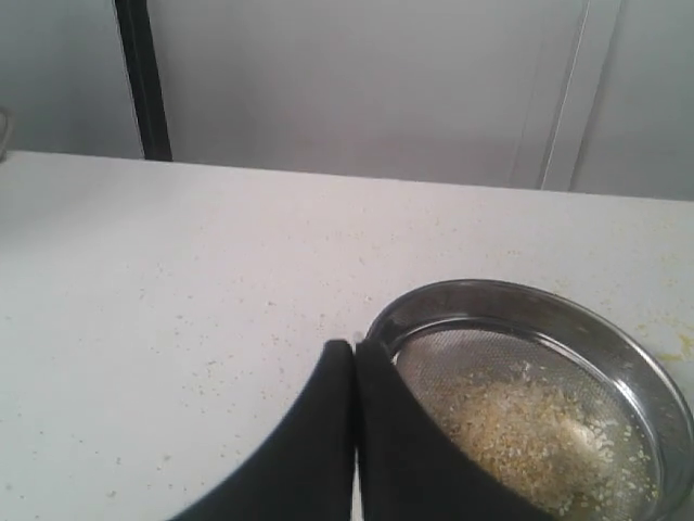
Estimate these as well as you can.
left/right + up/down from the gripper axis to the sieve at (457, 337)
right 8.7 cm, then down 15.3 cm
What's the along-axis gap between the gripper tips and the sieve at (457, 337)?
~27.1 cm
